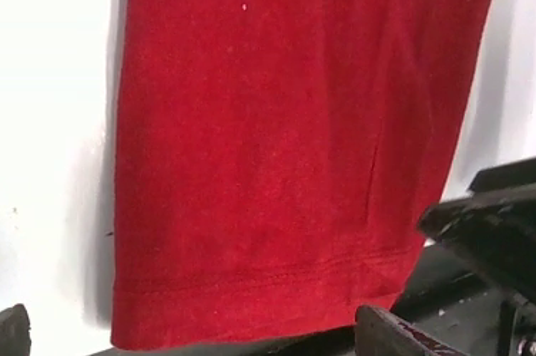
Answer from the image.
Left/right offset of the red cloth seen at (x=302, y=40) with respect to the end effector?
4.4 cm right.

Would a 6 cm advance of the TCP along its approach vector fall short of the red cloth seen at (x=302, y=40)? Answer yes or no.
Yes.

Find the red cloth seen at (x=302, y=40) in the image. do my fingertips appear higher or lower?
Lower.

